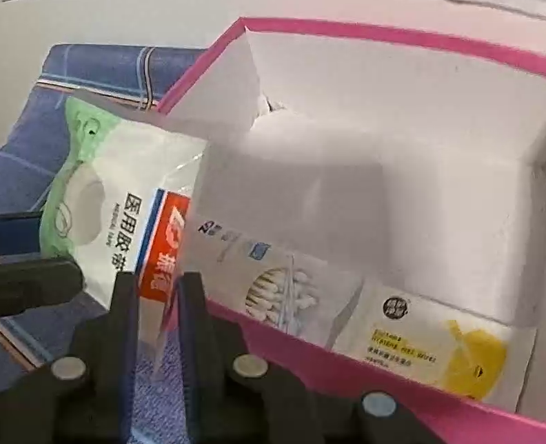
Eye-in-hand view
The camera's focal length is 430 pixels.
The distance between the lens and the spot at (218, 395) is 7.9 centimetres.
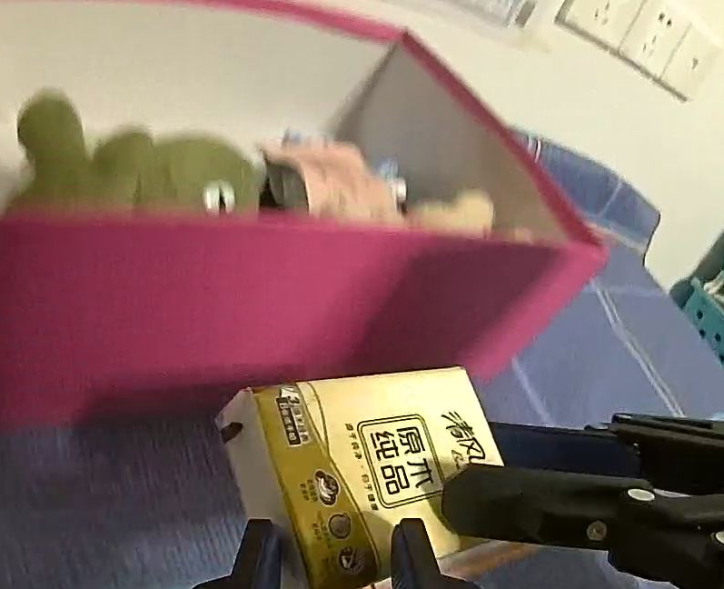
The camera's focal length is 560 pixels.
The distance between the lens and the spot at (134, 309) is 16.1 centimetres.
